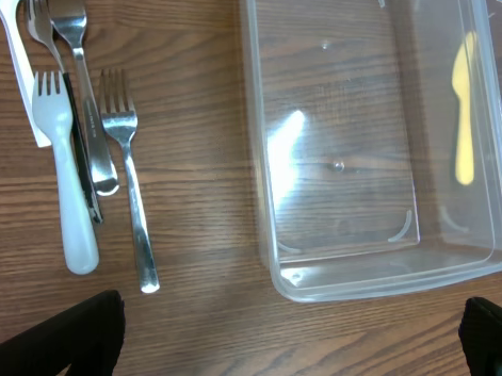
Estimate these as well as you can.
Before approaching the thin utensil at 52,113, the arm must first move 181 millimetres to the left and 7 millimetres up.
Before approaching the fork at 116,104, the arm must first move 142 millimetres to the left and 9 millimetres up.
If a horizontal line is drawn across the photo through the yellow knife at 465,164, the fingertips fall below it.
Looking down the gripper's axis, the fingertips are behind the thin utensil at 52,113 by 184 millimetres.
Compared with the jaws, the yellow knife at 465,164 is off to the right.
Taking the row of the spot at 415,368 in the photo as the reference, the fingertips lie above it.
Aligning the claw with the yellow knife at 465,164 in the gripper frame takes 147 millimetres to the right and 42 millimetres down.
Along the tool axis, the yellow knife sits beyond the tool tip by 203 millimetres.
